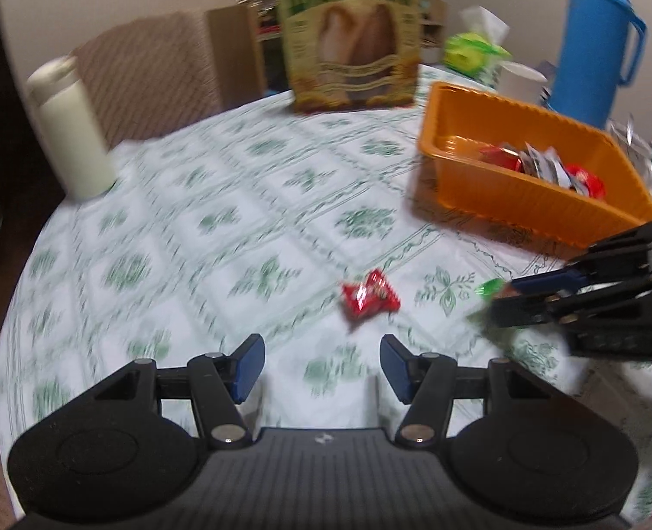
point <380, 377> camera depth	7.3 inches
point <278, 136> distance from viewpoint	15.1 inches
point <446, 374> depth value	3.4 inches
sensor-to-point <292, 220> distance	11.0 inches
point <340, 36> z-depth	13.2 inches
